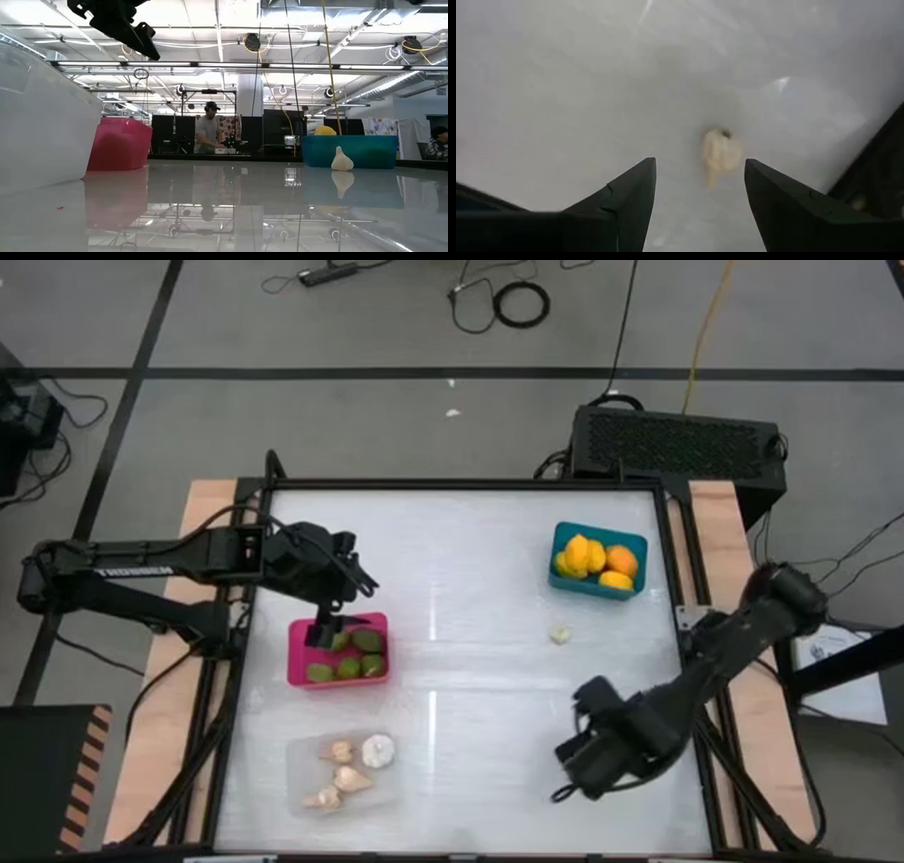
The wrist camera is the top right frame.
> how far is the whitish garlic bulb at (x=721, y=154) off the gripper centerline, left or right? Measure in mm. Roughly is fine.
right 24 millimetres
> how far till the fingertips are even with the whitish garlic bulb at (x=721, y=154)
Measure in mm. Roughly is fine.
80 millimetres
